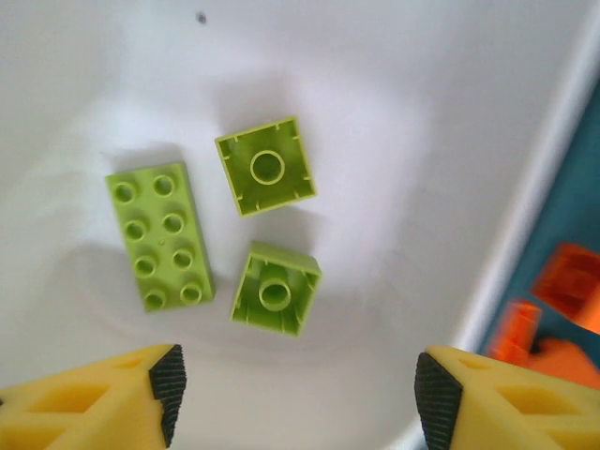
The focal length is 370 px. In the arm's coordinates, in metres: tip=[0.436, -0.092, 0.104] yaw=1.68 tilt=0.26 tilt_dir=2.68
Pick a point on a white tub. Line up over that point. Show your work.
White tub: pixel (403, 122)
Where the gripper would land: (280, 275)
Error right in the picture ~ 0.057 m
Error up in the picture ~ 0.061 m
Picture right, in the arm's axes = (cos(yaw), sin(yaw)) = (cos(1.68), sin(1.68)) = (-0.109, 0.994)
Picture up, in the arm's axes = (-sin(yaw), cos(yaw)) = (-0.994, -0.109)
Move = error right * picture right + error up * picture up = 0.057 * (-0.109, 0.994) + 0.061 * (-0.994, -0.109) = (-0.067, 0.050) m
Target = tip + move = (0.436, -0.092) + (-0.067, 0.050) = (0.369, -0.042) m
Distance to move = sqrt((-0.067)**2 + 0.050**2) = 0.084 m
Lined up before moving (within 0.02 m)? 0.084 >= 0.02, so no
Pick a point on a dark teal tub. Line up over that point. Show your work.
Dark teal tub: pixel (581, 187)
Where the gripper would land: (280, 275)
Error right in the picture ~ 0.150 m
Error up in the picture ~ 0.029 m
Picture right, in the arm's axes = (cos(yaw), sin(yaw)) = (cos(1.68), sin(1.68)) = (-0.109, 0.994)
Picture up, in the arm's axes = (-sin(yaw), cos(yaw)) = (-0.994, -0.109)
Move = error right * picture right + error up * picture up = 0.150 * (-0.109, 0.994) + 0.029 * (-0.994, -0.109) = (-0.045, 0.146) m
Target = tip + move = (0.436, -0.092) + (-0.045, 0.146) = (0.391, 0.054) m
Distance to move = sqrt((-0.045)**2 + 0.146**2) = 0.153 m
Lined up before moving (within 0.02 m)? 0.153 >= 0.02, so no
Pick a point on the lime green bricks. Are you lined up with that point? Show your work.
Lime green bricks: pixel (159, 234)
Where the gripper would land: (280, 275)
Error right in the picture ~ -0.049 m
Error up in the picture ~ 0.016 m
Picture right, in the arm's axes = (cos(yaw), sin(yaw)) = (cos(1.68), sin(1.68)) = (-0.109, 0.994)
Picture up, in the arm's axes = (-sin(yaw), cos(yaw)) = (-0.994, -0.109)
Move = error right * picture right + error up * picture up = -0.049 * (-0.109, 0.994) + 0.016 * (-0.994, -0.109) = (-0.011, -0.050) m
Target = tip + move = (0.436, -0.092) + (-0.011, -0.050) = (0.425, -0.142) m
Distance to move = sqrt((-0.011)**2 + (-0.050)**2) = 0.051 m
Lined up (within 0.02 m)? 0.051 >= 0.02, so no
